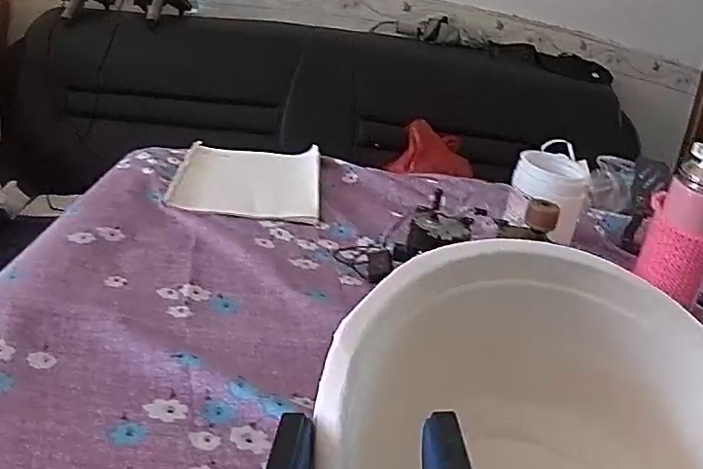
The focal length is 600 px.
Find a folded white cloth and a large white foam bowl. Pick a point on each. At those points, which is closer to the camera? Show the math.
Folded white cloth: at (249, 183), depth ≈ 70.6 cm
Large white foam bowl: at (570, 426), depth ≈ 17.5 cm
Depths: 17.5 < 70.6
Closer to the camera: large white foam bowl
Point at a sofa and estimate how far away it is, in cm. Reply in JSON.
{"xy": [328, 96], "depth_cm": 153.5}
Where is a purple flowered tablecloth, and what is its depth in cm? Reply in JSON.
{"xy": [143, 328], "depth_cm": 41.6}
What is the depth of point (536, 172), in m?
0.625
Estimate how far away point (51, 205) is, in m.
1.321
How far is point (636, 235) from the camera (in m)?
0.771
